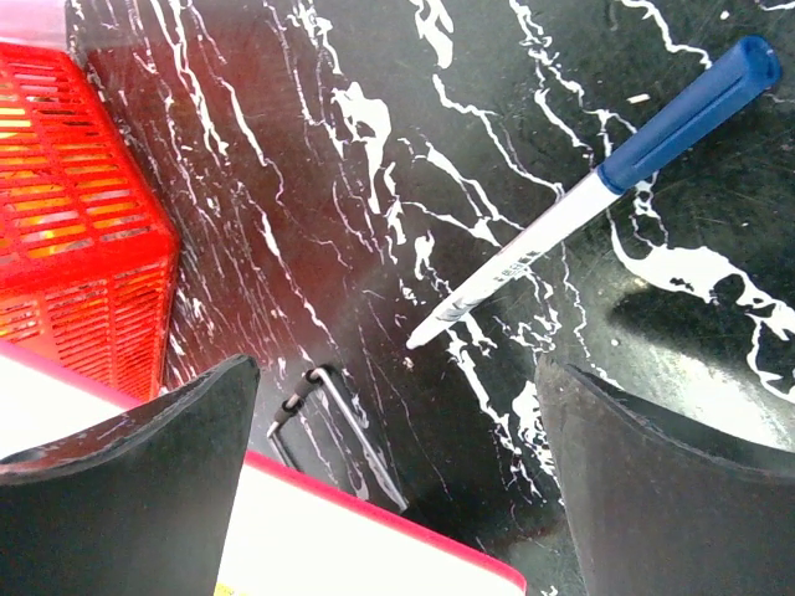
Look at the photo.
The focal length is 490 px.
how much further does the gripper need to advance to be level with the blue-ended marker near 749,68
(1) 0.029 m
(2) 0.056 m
(1) 0.029 m
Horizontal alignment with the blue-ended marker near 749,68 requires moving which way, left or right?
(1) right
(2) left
(1) right
